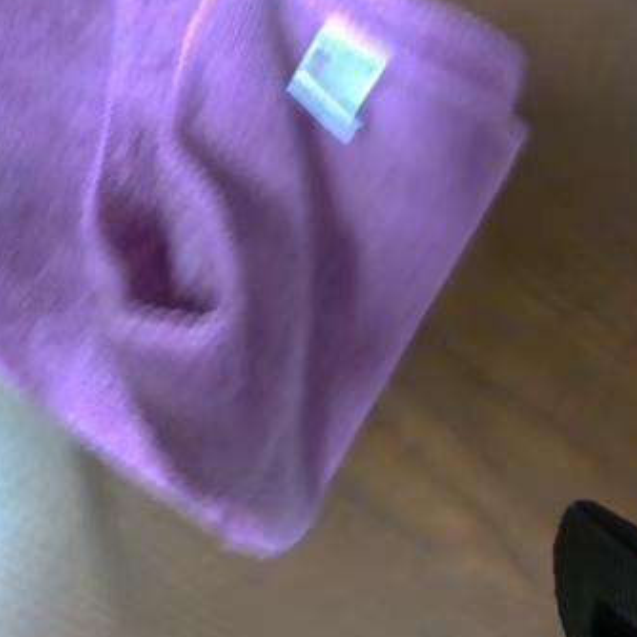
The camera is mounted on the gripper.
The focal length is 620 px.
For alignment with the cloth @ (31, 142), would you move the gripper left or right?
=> Left.
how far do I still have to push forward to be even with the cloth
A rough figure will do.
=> ~4 in.
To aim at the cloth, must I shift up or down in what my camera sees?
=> Up.
